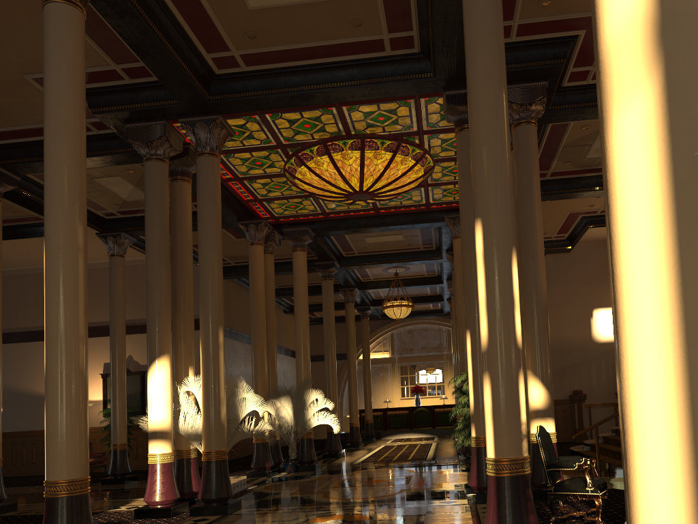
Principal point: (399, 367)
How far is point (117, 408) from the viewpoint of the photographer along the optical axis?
1380cm

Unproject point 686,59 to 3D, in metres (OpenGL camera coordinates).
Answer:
(0.45, 0.48, -0.92)

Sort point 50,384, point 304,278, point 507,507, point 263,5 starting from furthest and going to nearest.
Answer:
point 304,278 → point 263,5 → point 50,384 → point 507,507

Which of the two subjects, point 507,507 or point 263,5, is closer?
point 507,507

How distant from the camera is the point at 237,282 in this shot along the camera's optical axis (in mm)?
20836

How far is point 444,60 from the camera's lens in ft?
25.5

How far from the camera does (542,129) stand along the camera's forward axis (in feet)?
34.4

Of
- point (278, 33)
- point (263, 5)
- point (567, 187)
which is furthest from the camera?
point (567, 187)

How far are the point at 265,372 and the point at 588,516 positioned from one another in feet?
28.5

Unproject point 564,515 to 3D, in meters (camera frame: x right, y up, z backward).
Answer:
(2.02, -1.75, -7.04)

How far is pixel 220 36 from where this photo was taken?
751 cm

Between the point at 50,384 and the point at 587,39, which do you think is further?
the point at 587,39

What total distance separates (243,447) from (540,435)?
15.6 metres

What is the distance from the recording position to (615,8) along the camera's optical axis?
3.35 ft

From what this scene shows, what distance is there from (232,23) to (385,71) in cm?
210

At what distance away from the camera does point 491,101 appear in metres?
5.08

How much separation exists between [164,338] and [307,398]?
211 inches

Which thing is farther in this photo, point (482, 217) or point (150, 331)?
point (150, 331)

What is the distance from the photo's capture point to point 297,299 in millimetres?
14424

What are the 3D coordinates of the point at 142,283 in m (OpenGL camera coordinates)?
(-7.61, 2.52, -17.74)

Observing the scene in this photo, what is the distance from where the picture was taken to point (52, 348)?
5.30m

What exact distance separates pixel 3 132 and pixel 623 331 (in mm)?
11591

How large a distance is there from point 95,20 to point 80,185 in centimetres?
299
